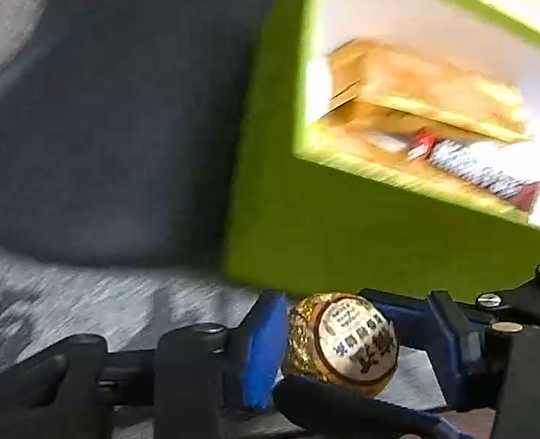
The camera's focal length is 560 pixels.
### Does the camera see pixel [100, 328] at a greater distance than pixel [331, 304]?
Yes

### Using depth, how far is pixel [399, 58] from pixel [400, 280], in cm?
16.3 cm

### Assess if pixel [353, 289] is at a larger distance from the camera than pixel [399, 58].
No

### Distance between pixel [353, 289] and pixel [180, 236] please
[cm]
8.2 cm

